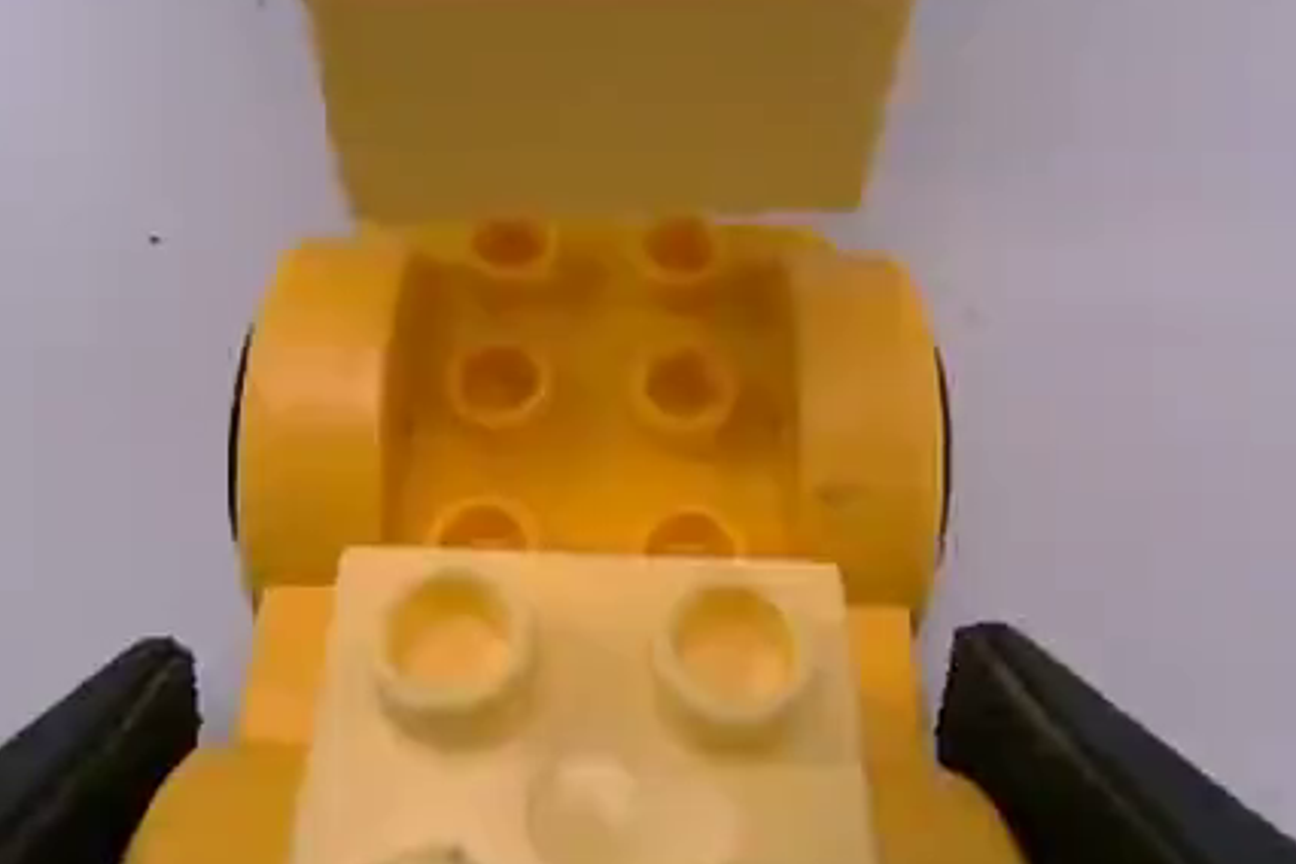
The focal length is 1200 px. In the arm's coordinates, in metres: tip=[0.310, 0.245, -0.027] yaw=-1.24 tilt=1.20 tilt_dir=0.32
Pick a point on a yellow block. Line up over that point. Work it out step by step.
Yellow block: at (497, 384)
Where the gripper would land: (581, 700)
Error right in the image: about -0.008 m
Error up in the image: about 0.024 m
Image right, in the arm's axes = (cos(yaw), sin(yaw)) = (cos(-1.24), sin(-1.24)) = (0.325, -0.946)
Image up, in the arm's axes = (-sin(yaw), cos(yaw)) = (0.946, 0.325)
Move = error right * image right + error up * image up = -0.008 * (0.325, -0.946) + 0.024 * (0.946, 0.325) = (0.020, 0.015) m
New position = tip + move = (0.310, 0.245) + (0.020, 0.015) = (0.330, 0.260) m
Distance to move = sqrt(0.020^2 + 0.015^2) = 0.025 m
Lined up before the move (within 0.02 m)? 0.025 >= 0.02, so no
